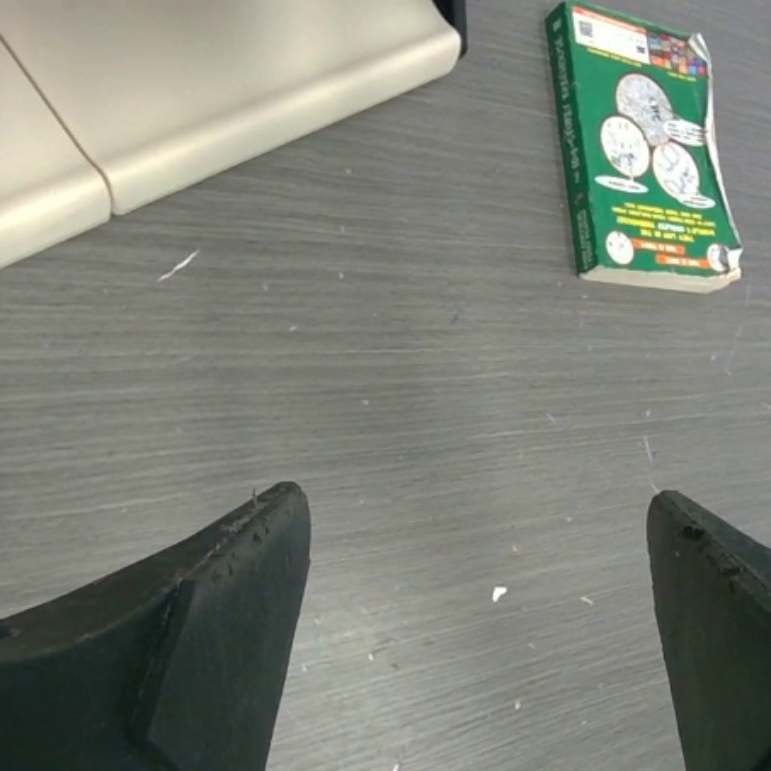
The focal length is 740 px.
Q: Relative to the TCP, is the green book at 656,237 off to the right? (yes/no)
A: Yes.
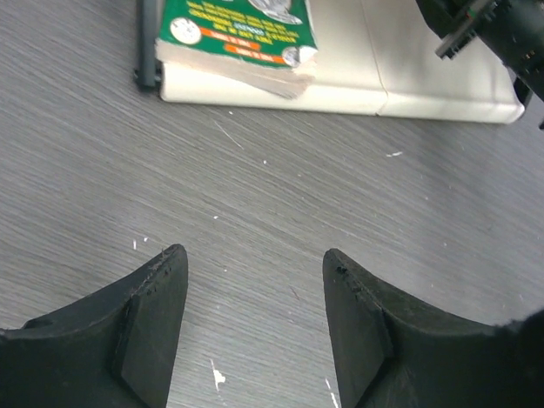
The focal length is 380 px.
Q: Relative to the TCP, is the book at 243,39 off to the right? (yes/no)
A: No.
